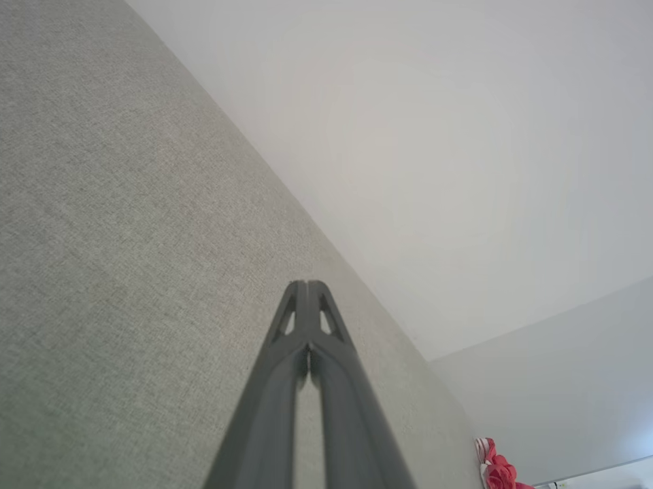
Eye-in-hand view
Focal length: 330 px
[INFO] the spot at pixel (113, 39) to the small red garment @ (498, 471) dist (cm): 75.9
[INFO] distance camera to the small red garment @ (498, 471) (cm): 52.4
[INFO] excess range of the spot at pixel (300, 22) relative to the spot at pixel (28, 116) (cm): 29.5
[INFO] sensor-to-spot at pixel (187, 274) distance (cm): 22.3
